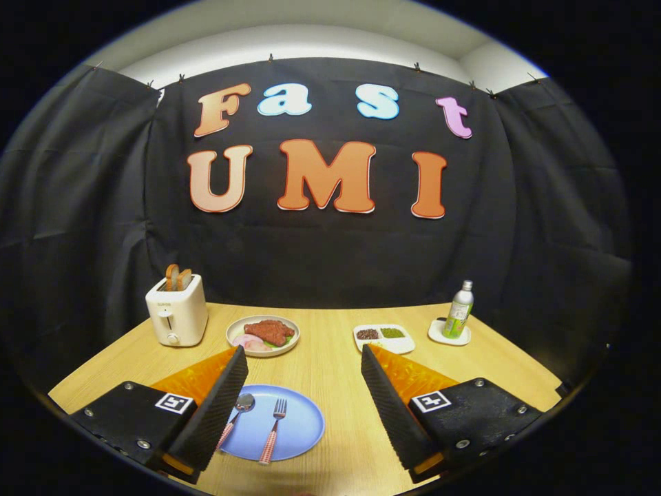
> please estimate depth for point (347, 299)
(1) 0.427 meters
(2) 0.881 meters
2
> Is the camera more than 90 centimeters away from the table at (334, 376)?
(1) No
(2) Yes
1
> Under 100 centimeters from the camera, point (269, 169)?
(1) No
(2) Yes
2
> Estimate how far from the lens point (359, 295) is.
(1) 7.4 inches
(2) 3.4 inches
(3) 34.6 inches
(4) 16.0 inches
3
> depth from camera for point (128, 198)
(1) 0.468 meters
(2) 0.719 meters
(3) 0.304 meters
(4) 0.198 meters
2
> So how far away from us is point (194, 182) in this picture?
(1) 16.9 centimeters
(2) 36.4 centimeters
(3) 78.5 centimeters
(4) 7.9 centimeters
3
